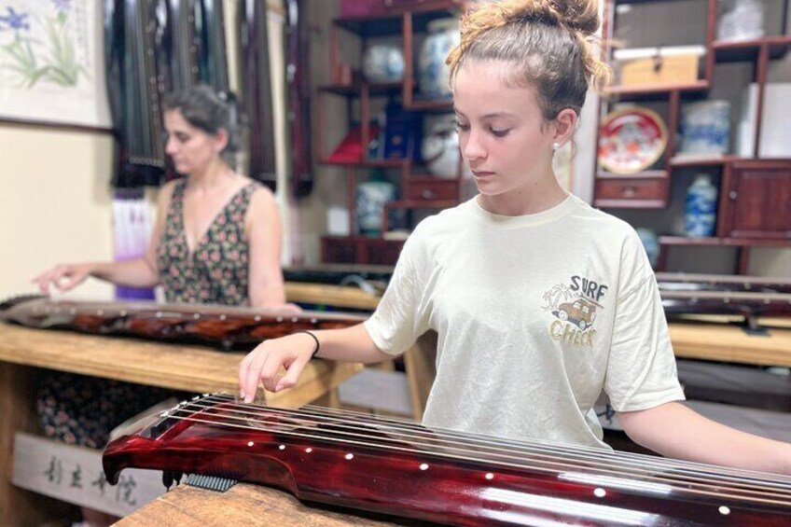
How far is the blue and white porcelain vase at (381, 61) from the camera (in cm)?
298.2
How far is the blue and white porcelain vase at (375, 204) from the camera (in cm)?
305.5
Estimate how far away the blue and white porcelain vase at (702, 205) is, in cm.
255.9
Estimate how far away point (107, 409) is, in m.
1.65
